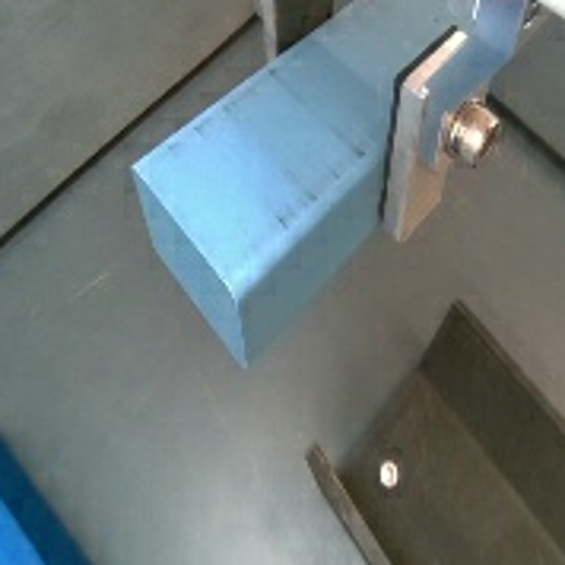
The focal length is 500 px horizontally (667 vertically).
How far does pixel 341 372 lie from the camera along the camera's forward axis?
30.5 centimetres

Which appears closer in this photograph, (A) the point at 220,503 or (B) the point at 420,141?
(B) the point at 420,141

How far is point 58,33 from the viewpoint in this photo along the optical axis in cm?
36.0

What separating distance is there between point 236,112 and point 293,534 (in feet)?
0.667

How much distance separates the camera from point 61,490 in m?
0.311

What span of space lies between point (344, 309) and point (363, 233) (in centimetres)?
18.2

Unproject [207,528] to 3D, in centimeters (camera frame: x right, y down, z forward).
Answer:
(-4.2, 10.4, 28.9)

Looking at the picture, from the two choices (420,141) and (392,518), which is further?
(392,518)

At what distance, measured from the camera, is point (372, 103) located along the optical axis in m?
0.133

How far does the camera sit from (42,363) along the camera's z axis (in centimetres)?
34.1

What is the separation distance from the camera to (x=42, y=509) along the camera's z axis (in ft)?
0.969

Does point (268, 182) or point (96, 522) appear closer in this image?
point (268, 182)

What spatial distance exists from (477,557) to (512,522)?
23mm

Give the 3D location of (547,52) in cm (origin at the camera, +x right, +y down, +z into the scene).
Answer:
(17.7, -11.6, 31.4)

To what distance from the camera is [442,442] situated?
0.274 meters

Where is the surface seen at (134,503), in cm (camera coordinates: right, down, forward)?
(-8.6, 9.6, 30.1)

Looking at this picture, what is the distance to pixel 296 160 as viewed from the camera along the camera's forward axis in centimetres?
12.4

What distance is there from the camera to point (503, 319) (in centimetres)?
29.8

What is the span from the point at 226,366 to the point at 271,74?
0.201 m

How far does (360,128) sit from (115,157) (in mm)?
303

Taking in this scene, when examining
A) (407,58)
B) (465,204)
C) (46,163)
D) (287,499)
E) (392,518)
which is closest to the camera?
(407,58)

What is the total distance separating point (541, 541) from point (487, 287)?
113 millimetres

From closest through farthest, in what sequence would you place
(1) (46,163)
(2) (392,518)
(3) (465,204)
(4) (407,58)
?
(4) (407,58), (2) (392,518), (3) (465,204), (1) (46,163)
